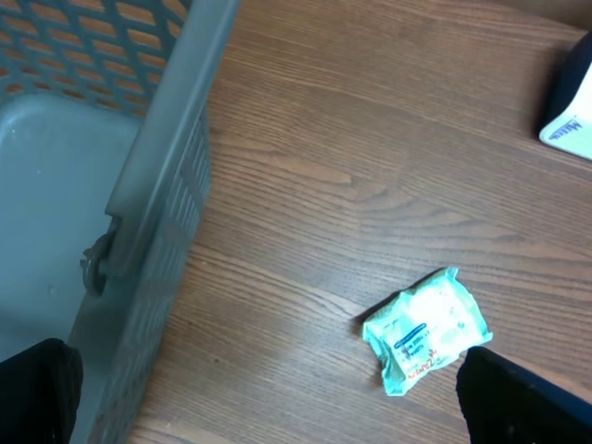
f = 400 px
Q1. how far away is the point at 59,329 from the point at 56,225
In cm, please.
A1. 9.9

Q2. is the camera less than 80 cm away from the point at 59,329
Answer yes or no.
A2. Yes

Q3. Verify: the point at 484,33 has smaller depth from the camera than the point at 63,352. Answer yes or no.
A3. No

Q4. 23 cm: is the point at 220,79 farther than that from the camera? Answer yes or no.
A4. Yes

